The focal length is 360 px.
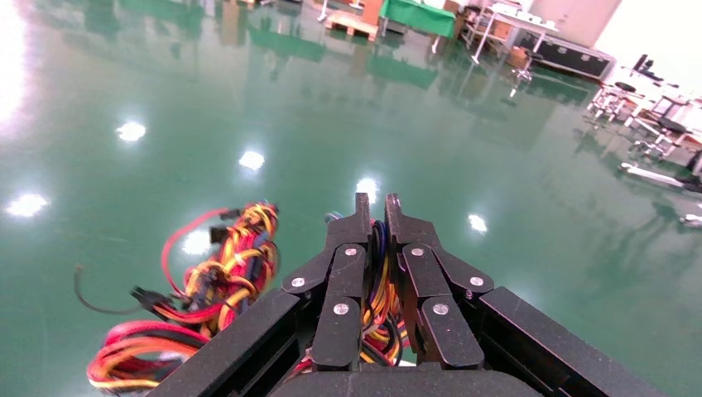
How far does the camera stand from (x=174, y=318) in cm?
25.5

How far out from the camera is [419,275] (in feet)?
0.334

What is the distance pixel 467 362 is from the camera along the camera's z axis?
0.242 ft

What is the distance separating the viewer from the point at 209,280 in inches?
10.50

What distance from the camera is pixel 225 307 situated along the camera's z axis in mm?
257

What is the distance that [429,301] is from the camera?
9.0 cm
